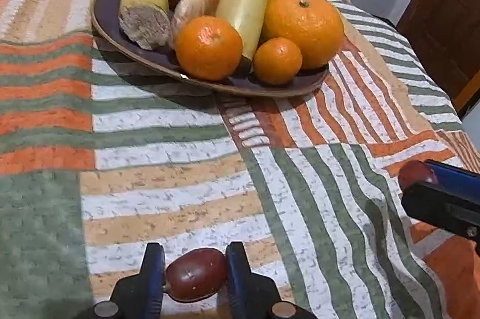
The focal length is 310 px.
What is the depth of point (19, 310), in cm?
9.9
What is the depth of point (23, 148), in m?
0.139
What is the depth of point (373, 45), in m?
0.290
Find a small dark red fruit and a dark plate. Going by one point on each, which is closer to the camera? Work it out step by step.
Small dark red fruit: at (197, 274), depth ≈ 11.2 cm
Dark plate: at (161, 60), depth ≈ 17.7 cm
Depths: 11.2 < 17.7
Closer: small dark red fruit
